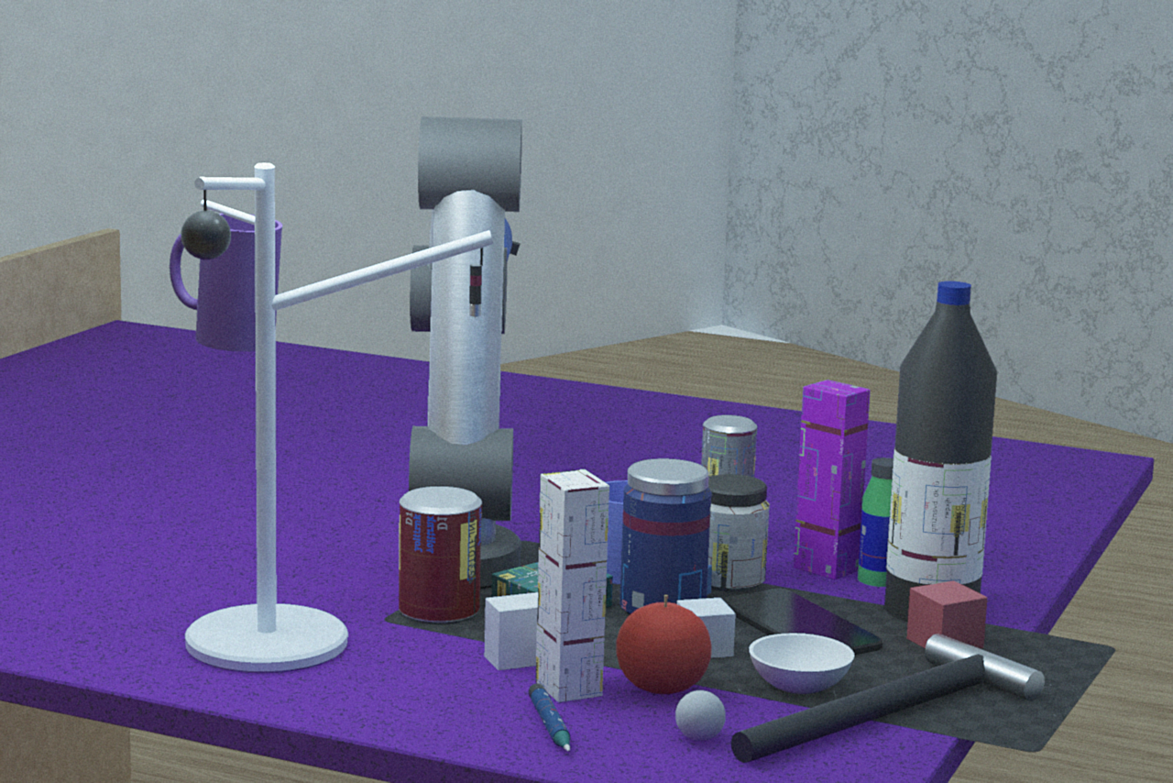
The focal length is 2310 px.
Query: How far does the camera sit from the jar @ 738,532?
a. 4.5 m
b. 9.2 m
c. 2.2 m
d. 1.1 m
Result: c
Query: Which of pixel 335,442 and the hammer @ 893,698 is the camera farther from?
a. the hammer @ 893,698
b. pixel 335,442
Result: b
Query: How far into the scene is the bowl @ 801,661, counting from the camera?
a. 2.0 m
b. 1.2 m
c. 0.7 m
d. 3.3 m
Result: a
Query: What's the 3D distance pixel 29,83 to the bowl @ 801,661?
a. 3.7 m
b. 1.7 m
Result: a
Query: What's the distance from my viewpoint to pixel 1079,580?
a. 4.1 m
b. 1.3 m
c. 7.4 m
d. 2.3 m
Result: d
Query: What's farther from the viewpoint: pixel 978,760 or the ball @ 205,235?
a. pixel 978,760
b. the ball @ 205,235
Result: a
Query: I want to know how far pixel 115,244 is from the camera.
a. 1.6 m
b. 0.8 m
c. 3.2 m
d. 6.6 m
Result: c
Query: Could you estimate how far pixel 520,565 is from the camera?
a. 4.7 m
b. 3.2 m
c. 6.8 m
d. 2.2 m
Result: d
